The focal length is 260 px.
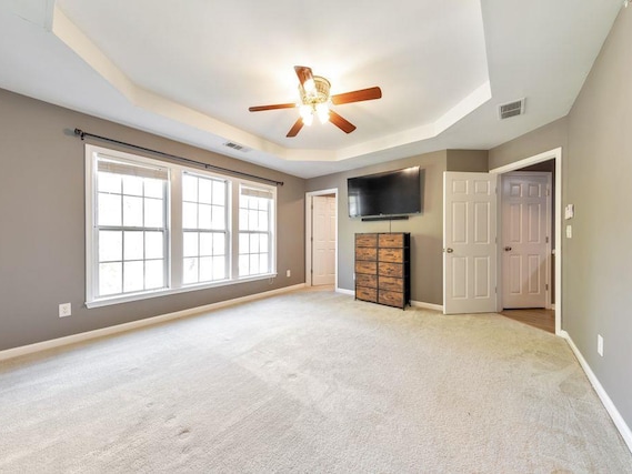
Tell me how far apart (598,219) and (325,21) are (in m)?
2.48

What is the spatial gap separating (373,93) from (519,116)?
187cm

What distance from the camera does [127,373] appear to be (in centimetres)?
211

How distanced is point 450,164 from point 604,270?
97.6 inches

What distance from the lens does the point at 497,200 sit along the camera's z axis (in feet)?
13.0

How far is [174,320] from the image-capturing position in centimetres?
345

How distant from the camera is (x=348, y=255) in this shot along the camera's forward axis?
5.24 m

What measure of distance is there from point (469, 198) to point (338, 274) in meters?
2.65

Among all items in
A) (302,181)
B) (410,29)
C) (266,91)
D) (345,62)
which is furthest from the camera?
(302,181)

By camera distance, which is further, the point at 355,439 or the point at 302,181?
the point at 302,181

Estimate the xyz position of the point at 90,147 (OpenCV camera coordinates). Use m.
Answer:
(-2.51, -1.00, 2.81)

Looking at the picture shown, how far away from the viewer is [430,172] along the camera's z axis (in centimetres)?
424

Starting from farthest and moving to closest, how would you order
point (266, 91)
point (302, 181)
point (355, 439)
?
1. point (302, 181)
2. point (266, 91)
3. point (355, 439)

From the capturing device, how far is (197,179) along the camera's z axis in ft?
13.0

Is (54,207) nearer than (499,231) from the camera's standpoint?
Yes

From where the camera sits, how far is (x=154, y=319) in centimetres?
334

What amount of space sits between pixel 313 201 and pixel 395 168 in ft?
6.42

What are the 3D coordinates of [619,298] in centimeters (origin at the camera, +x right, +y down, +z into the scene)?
(188, 38, 174)

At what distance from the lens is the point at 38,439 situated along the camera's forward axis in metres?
1.40

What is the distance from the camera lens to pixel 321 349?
104 inches

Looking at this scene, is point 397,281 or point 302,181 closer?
point 397,281

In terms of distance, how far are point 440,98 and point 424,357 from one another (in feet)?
8.79

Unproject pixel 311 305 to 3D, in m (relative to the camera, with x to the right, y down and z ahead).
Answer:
(-0.09, 1.11, 4.26)
